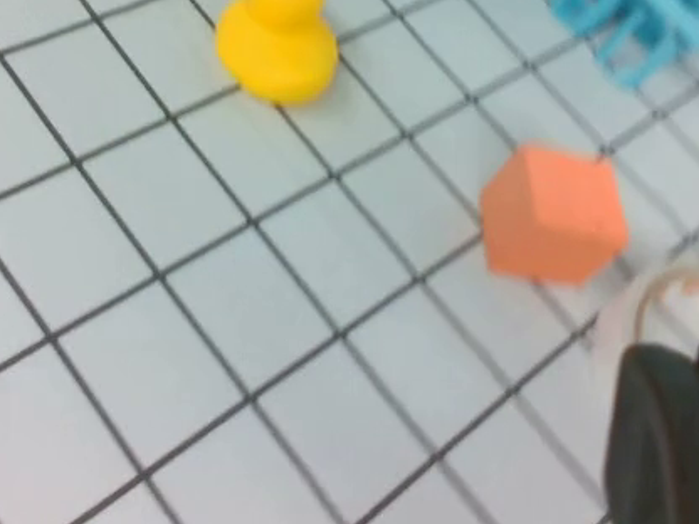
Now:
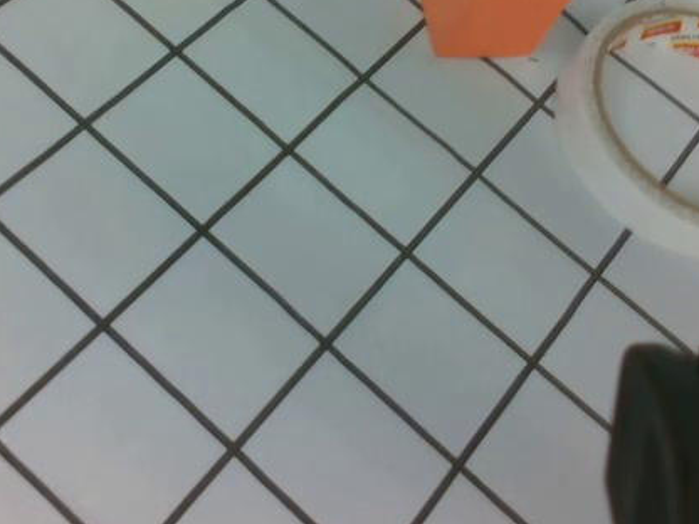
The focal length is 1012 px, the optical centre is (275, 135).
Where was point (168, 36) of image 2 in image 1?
[248, 206]
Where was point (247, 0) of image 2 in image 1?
[324, 187]
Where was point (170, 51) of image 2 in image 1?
[247, 220]
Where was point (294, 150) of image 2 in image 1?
[346, 336]
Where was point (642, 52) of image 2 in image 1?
[681, 303]
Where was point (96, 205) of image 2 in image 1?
[157, 356]
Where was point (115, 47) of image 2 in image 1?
[198, 208]
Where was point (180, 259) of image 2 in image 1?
[224, 424]
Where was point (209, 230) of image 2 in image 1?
[256, 399]
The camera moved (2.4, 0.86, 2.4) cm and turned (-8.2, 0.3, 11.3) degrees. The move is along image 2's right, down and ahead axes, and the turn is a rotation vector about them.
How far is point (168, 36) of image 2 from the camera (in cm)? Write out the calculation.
Same point in image 1: (248, 206)
Lens distortion: small
Without the rotation = (248, 206) rotated by (8.2, -0.3, -11.3) degrees = (243, 66)
Parallax in x = 243 - 168 = 75 px
Pixels from centre = 243 - 275 = -32 px
Depth = (focal length · move right - pixels from centre · move ahead) / parallax = (1012 · 2.4 - (-32) · 2.4) / 75 = (2428.8 - (-76.8)) / 75 = 2505.6 / 75 = 33.4 cm
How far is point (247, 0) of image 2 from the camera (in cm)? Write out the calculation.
Same point in image 1: (324, 187)
Lens distortion: small
Without the rotation = (324, 187) rotated by (8.2, -0.3, -11.3) degrees = (314, 33)
Parallax in x = 314 - 247 = 67 px
Pixels from centre = 314 - 275 = 39 px
Depth = (focal length · move right - pixels from centre · move ahead) / parallax = (1012 · 2.4 - 39 · 2.4) / 67 = (2428.8 - 93.6) / 67 = 2335.2 / 67 = 34.9 cm
